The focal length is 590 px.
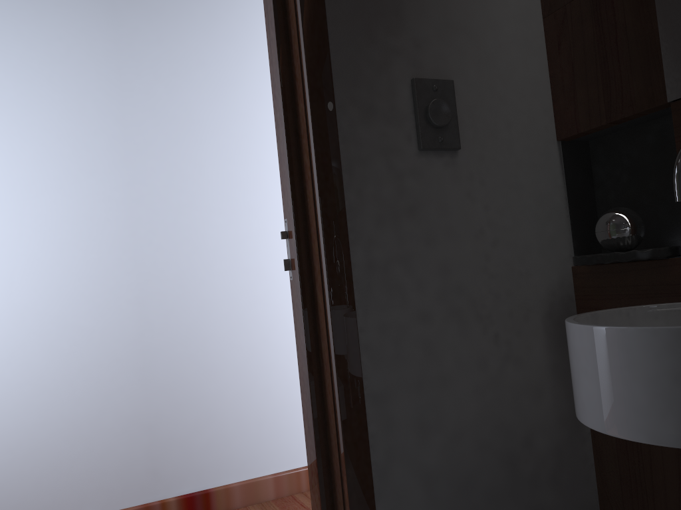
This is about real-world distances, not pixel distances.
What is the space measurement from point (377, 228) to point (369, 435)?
1.42 feet

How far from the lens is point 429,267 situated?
131cm

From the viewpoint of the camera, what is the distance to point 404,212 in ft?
4.25

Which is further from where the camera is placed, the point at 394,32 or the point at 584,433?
the point at 584,433

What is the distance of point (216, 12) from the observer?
9.19 feet

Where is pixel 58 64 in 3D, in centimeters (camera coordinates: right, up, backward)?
(-120, 81, -250)

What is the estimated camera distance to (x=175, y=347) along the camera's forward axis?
2.60 m

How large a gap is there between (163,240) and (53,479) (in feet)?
3.51

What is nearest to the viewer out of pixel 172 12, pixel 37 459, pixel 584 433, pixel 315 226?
pixel 315 226

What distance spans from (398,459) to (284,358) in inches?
63.3

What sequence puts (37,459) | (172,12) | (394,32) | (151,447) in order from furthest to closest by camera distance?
1. (172,12)
2. (151,447)
3. (37,459)
4. (394,32)

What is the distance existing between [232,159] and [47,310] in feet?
3.39

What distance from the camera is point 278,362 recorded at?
2.79m

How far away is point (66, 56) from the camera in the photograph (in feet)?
8.27

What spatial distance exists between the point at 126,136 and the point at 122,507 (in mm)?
1583

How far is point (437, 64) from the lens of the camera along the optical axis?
1364 mm

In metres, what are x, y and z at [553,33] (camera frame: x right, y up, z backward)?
(0.53, 0.55, -1.48)

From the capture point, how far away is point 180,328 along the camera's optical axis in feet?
8.60

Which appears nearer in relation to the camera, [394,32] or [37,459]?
[394,32]

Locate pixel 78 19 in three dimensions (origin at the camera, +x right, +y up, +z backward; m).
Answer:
(-1.13, 1.02, -2.55)

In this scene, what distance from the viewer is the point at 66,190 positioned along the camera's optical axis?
2478 mm

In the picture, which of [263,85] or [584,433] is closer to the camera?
[584,433]

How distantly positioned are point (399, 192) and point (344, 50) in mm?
329
